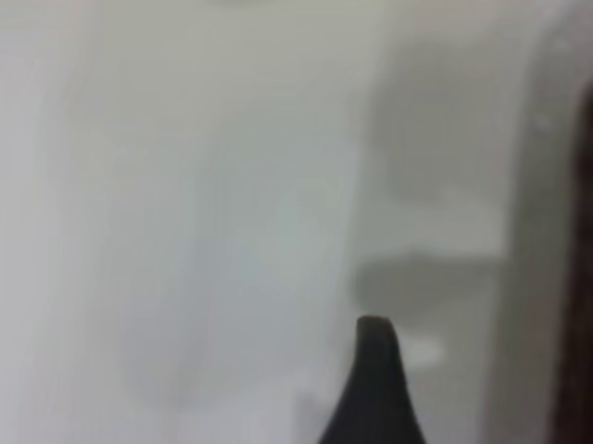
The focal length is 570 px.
Compare the depth of the spot at (369, 411) and the spot at (201, 215); which is closer to the camera?
=> The spot at (369, 411).
What's the 3D distance the spot at (434, 34) to the spot at (112, 15) in cm?
=> 15.9 cm.
how far away is the spot at (492, 48) from the camera in this shot
(Unit: cm)
=> 23.9 cm.
